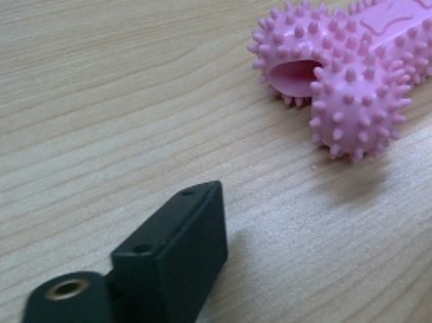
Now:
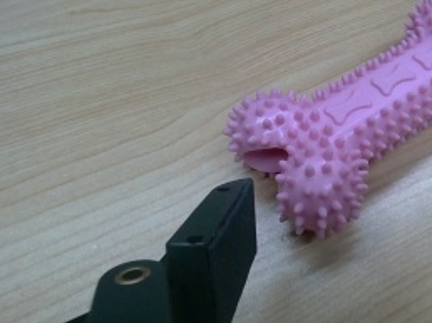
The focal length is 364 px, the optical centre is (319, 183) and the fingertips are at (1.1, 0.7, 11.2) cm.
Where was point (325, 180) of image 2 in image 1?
[367, 86]
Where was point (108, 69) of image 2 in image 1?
[113, 3]
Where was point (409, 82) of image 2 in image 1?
out of view
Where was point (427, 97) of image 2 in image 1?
out of view
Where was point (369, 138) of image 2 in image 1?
[410, 50]
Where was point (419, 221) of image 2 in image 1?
out of view
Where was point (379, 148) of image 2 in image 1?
[420, 65]
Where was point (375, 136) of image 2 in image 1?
[417, 50]
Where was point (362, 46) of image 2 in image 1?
out of view
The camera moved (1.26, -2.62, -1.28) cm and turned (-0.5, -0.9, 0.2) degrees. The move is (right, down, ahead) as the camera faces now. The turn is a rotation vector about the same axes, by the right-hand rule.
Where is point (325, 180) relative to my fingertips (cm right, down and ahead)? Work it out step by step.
In image 1: (367, 86)
Lens distortion: small
Corrected for the turn = (367, 86) rotated by (0.5, 0.9, -0.2) degrees = (373, 82)
Shift in y = 82 - 180 = -98 px
Pixels from centre = 82 - 183 = -101 px
Depth = (focal length * move down - pixels from centre * move ahead) / shift = (364 * (-2.62) - (-101) * (-1.28)) / (-98) = (-953.68 - 129.28) / (-98) = -1082.96 / (-98) = 11.1 cm
Right of the camera = (x - centre x) * depth / focal length = (325 - 319) * 11.1 / 364 = 0.2 cm
Down from the camera = (y - centre y) * depth / focal length = (180 - 183) * 11.1 / 364 = -0.1 cm
Offset = (right, down, depth) - fingertips = (0.2, -0.1, 11.1) - (1.1, 0.7, 11.2) = (-0.9, -0.8, -0.1) cm
Between the fingers? yes
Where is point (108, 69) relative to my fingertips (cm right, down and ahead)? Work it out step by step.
In image 1: (113, 3)
Lens distortion: small
Corrected for the turn = (113, 3) rotated by (0.5, 0.9, -0.2) degrees = (119, 1)
Shift in y = 1 - 69 = -68 px
Pixels from centre = 1 - 183 = -182 px
Depth = (focal length * move down - pixels from centre * move ahead) / shift = (364 * (-2.62) - (-182) * (-1.28)) / (-68) = (-953.68 - 232.96) / (-68) = -1186.64 / (-68) = 17.5 cm
Right of the camera ~ -10.3 cm
Down from the camera ~ -5.6 cm
Offset = (right, down, depth) - fingertips = (-10.3, -5.6, 17.5) - (1.1, 0.7, 11.2) = (-11.4, -6.3, 6.3) cm
Between the fingers? no
